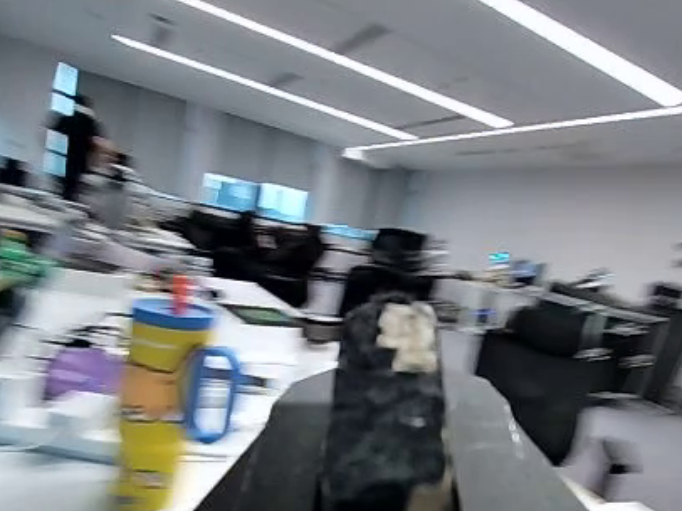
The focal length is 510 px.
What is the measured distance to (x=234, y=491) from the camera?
0.062 meters

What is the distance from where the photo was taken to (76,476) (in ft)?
1.782

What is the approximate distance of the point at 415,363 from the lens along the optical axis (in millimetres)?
67

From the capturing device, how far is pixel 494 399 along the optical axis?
7.4 centimetres

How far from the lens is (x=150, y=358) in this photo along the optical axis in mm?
479

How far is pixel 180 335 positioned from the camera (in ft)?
1.580

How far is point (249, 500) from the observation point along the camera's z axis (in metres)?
0.060

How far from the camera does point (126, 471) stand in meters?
0.491

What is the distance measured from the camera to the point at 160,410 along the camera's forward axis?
484mm
